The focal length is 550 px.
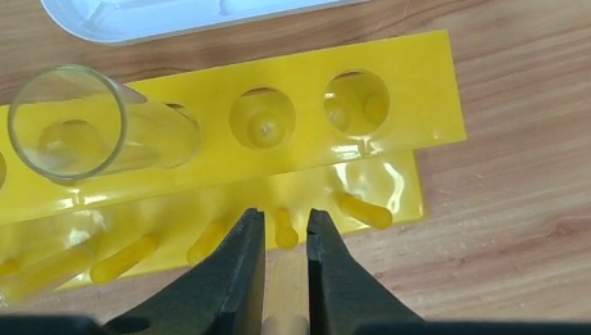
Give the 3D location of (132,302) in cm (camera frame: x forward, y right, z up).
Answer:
(27.4, -8.0, -6.6)

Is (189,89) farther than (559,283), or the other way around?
(559,283)

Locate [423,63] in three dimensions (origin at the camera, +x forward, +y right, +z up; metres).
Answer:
(0.180, 0.043, 0.034)

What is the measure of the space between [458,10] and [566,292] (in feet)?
0.504

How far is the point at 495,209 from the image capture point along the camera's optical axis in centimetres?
27.7

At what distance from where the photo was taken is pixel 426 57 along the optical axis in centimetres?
18.0

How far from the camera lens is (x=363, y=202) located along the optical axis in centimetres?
24.7

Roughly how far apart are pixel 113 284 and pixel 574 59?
258mm

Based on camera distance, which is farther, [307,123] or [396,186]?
[396,186]

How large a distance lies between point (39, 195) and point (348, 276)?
0.124 meters

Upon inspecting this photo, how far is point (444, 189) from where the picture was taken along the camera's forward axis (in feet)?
0.906

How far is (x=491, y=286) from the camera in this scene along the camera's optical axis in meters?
0.277

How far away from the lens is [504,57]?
0.276 meters

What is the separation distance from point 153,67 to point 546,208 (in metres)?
0.210

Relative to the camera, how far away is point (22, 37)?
0.269 metres

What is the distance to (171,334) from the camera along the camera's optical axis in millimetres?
70

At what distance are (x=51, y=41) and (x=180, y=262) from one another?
0.407ft

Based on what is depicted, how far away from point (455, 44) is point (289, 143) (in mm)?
138

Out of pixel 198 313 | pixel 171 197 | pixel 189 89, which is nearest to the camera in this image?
pixel 198 313

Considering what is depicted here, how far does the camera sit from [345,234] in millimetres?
275

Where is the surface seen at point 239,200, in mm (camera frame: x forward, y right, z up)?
(260, -26, -15)

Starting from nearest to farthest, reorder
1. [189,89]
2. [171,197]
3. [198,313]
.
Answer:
[198,313]
[189,89]
[171,197]
